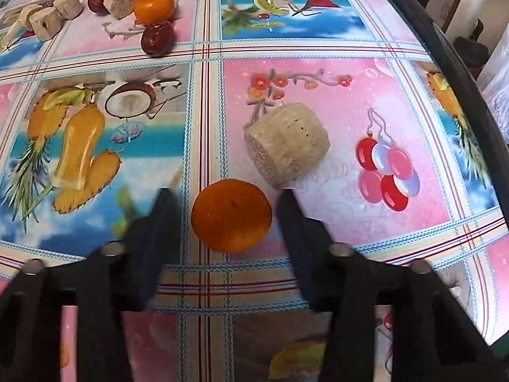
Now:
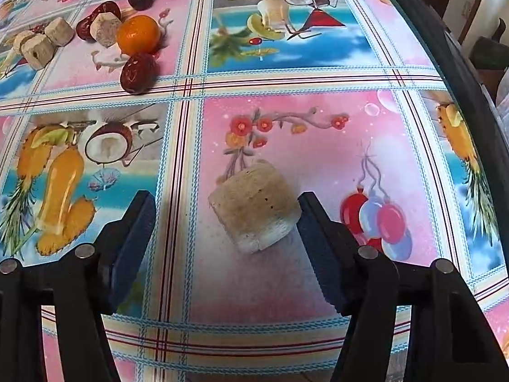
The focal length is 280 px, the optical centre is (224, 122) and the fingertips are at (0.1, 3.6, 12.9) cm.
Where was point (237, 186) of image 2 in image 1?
[275, 118]
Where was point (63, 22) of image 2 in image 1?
out of view
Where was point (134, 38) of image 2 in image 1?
[152, 8]
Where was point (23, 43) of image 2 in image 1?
[31, 14]
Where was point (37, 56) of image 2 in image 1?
[46, 26]
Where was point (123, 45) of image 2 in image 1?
[140, 14]
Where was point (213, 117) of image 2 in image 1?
[233, 75]
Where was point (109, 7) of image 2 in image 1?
out of view
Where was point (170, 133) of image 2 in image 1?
[193, 89]
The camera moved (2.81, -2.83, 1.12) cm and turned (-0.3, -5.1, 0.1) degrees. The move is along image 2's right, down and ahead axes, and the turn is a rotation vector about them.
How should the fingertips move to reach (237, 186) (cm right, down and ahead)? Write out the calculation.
In image 1: (275, 118)
Lens distortion: small
With the camera's turn undone = (275, 118) rotated by (0.3, 5.1, -0.1) degrees = (301, 116)
Shift in y = 116 - 186 = -70 px
Pixels from centre = 116 - 122 = -6 px
Depth = (focal length * move down - pixels from centre * move ahead) / shift = (280 * (-2.83) - (-6) * 1.12) / (-70) = (-792.4 - (-6.72)) / (-70) = -785.68 / (-70) = 11.2 cm
Right of the camera = (x - centre x) * depth / focal length = (237 - 224) * 11.2 / 280 = 0.5 cm
Down from the camera = (y - centre y) * depth / focal length = (186 - 122) * 11.2 / 280 = 2.6 cm
From the fingertips = (right, down, depth) - fingertips = (0.5, 2.6, 11.2) - (0.1, 3.6, 12.9) = (0.4, -1.0, -1.7) cm
Between the fingers? maybe
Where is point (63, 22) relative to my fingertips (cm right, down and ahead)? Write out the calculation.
In image 1: out of view, so can't triangulate
Depth: about 22.6 cm
Right of the camera: about -15.5 cm
Down from the camera: about -9.6 cm
From the fingertips = (right, down, depth) - fingertips = (-15.5, -9.6, 22.6) - (0.1, 3.6, 12.9) = (-15.6, -13.2, 9.7) cm
Between the fingers? no
